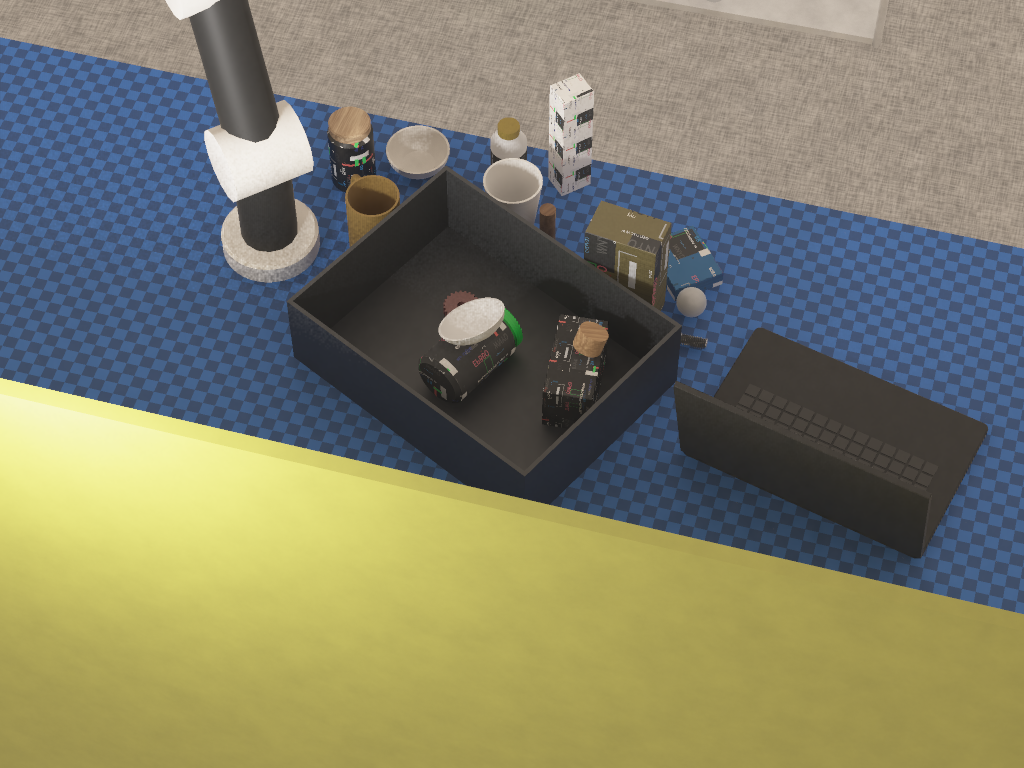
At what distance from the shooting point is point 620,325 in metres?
3.01

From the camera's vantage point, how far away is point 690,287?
3.05 metres

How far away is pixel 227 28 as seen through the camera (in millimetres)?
2843

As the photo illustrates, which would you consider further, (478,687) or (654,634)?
(478,687)

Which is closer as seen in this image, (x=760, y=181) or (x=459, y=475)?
(x=459, y=475)

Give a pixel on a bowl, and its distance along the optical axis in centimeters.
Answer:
(472, 321), 296.4 centimeters

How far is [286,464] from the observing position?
2.53m

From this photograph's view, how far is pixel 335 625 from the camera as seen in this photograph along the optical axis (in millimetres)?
2805

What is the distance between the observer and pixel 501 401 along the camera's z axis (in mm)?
2987

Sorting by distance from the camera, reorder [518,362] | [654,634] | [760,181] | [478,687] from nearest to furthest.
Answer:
[654,634] < [478,687] < [518,362] < [760,181]

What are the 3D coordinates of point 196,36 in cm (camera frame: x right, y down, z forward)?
(-39.0, -42.9, 286.7)

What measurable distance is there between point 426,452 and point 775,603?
0.61 meters

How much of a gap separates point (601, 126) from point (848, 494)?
1783 millimetres

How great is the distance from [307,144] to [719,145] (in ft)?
5.24

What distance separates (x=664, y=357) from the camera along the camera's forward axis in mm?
2926

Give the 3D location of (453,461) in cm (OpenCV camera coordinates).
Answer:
(-7.3, 9.7, 289.6)

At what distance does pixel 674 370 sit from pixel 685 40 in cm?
171.5

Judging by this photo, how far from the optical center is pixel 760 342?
3.03 meters

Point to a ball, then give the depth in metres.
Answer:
[691,302], 3.039 metres
